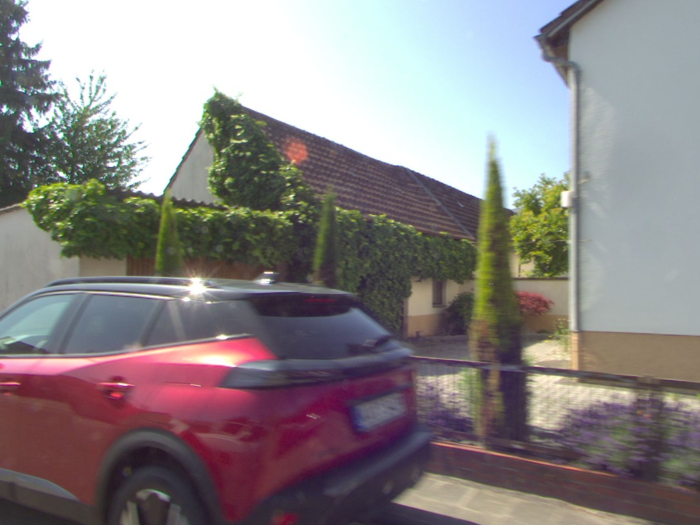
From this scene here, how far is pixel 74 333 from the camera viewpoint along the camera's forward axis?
3.10m

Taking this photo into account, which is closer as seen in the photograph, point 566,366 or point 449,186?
point 566,366

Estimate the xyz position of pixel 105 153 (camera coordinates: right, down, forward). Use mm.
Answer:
(-13749, -5924, 30601)

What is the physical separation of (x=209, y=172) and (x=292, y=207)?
10.6ft

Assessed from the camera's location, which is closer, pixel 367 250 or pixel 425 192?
pixel 367 250

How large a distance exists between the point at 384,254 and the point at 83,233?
6.37 m

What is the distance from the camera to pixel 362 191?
43.0 feet

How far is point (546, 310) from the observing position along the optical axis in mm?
14521

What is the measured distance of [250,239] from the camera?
341 inches

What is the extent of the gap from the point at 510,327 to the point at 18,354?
3.25 metres

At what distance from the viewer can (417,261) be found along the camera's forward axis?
12.8 m

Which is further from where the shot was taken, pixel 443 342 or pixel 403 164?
pixel 403 164

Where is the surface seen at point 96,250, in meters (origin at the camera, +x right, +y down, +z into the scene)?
(-3.26, -0.14, 6.97)

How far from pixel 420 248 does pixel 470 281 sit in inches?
183

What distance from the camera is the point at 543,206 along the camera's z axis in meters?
16.3

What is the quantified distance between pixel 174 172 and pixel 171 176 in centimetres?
12

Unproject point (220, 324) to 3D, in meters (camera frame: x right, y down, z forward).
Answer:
(-0.62, 0.29, 2.57)

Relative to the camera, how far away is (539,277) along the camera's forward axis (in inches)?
604

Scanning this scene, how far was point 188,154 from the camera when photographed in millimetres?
12756

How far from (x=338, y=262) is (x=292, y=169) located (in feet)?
18.4

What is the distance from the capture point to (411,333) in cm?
1435

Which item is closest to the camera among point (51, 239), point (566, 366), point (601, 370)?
point (601, 370)

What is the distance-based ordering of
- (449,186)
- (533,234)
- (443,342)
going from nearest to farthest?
(443,342) → (533,234) → (449,186)
